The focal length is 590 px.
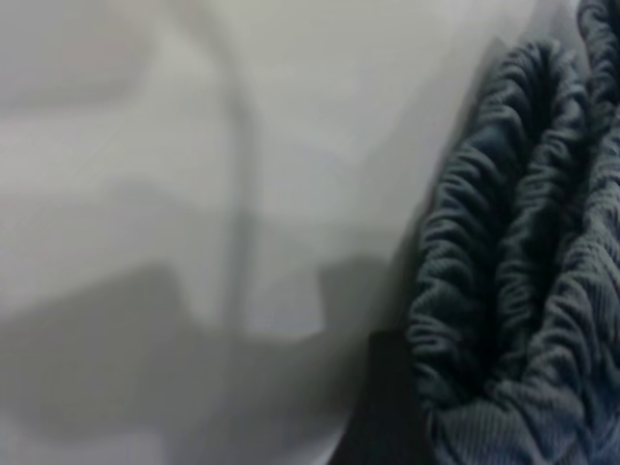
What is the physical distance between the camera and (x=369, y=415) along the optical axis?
0.093m

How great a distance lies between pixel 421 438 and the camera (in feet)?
0.286

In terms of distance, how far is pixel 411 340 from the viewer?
4.76 inches

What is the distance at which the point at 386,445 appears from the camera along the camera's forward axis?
0.279ft

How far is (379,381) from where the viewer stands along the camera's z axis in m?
0.103
